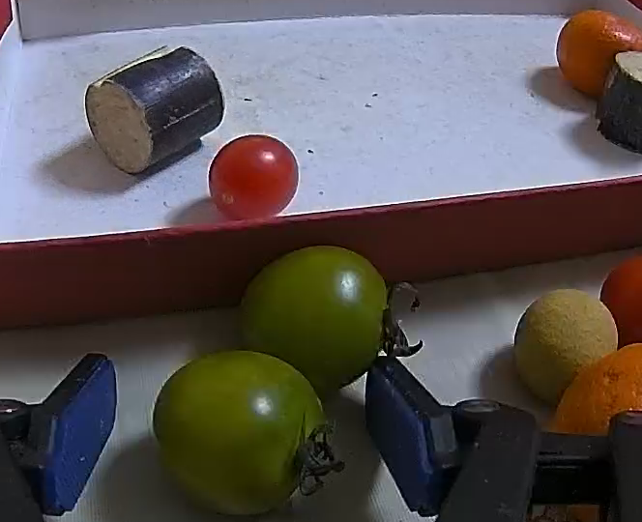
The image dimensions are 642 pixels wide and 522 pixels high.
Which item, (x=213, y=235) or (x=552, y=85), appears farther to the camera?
(x=552, y=85)

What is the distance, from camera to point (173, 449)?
134mm

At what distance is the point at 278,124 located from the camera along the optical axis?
264mm

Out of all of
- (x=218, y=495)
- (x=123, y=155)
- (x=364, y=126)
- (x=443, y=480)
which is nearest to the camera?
(x=443, y=480)

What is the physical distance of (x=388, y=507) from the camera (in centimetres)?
14.9

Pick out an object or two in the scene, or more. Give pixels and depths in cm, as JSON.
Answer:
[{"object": "green tomato", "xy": [240, 428], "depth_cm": 13.2}]

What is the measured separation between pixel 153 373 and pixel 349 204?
90 millimetres

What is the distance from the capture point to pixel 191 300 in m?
0.18

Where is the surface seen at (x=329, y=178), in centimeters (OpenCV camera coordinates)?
(0.3, -2.7, 24.0)

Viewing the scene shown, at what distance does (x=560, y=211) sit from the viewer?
0.20 metres

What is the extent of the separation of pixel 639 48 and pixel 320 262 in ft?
0.67

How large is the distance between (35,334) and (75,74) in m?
0.15

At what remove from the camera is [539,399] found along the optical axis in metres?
0.17

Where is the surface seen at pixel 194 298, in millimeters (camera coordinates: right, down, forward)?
(-32, 10, 181)

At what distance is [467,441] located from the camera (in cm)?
10.2

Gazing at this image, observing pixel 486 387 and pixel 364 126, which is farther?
pixel 364 126

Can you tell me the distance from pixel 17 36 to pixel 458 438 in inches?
10.96

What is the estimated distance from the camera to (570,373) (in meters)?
0.17
